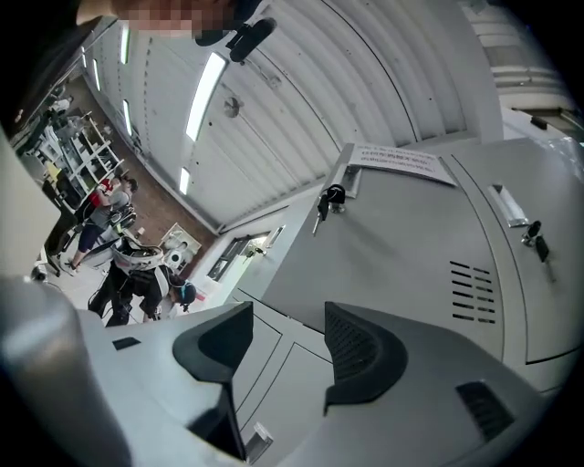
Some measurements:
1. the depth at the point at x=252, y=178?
2.09 meters
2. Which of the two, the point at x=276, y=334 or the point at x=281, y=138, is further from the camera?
the point at x=281, y=138
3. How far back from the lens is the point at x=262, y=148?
1.59 meters
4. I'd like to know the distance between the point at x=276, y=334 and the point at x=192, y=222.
4.48 meters
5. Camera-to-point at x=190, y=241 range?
3.45 meters
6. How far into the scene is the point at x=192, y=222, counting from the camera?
3.59 meters
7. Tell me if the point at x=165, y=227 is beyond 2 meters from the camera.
yes
